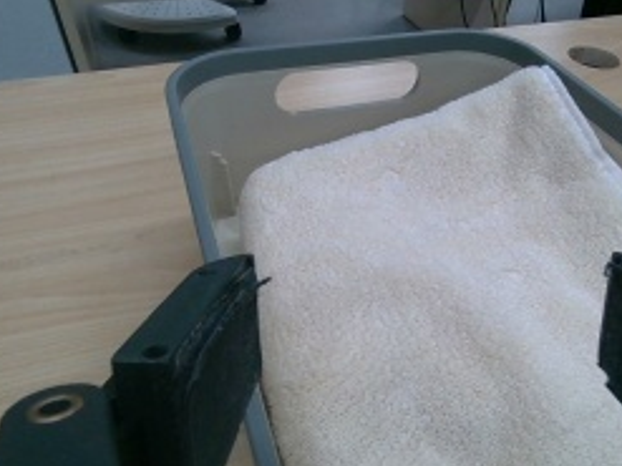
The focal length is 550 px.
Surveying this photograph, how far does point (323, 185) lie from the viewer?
0.806 feet

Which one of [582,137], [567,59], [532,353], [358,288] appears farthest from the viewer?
[567,59]

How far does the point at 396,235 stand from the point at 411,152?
0.171 feet

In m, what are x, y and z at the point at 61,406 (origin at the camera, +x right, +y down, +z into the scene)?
(-0.030, 0.021, 0.068)

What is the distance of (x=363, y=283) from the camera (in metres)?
0.201

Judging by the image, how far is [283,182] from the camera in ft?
0.822

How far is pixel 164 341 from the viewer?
72 mm

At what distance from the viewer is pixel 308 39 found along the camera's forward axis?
6.185 feet

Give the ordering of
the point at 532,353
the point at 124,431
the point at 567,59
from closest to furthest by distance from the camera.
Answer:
the point at 124,431
the point at 532,353
the point at 567,59

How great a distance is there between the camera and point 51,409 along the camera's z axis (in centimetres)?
6.7

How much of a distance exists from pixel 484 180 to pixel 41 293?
21.7 centimetres

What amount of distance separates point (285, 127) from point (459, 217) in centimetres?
12.0

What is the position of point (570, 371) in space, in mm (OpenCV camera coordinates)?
(85, 45, 168)

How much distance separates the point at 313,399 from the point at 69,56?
134.7cm

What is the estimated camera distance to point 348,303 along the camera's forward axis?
0.639ft

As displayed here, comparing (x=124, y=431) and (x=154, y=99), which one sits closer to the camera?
(x=124, y=431)

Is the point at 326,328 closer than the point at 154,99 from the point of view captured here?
Yes

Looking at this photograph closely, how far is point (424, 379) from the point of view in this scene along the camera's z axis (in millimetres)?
174

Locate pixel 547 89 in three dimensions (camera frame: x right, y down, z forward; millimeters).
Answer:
(110, -67, 244)

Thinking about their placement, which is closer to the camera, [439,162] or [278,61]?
[439,162]

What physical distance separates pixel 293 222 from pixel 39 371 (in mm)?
127

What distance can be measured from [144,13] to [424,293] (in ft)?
5.975

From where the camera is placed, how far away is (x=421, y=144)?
25.3cm
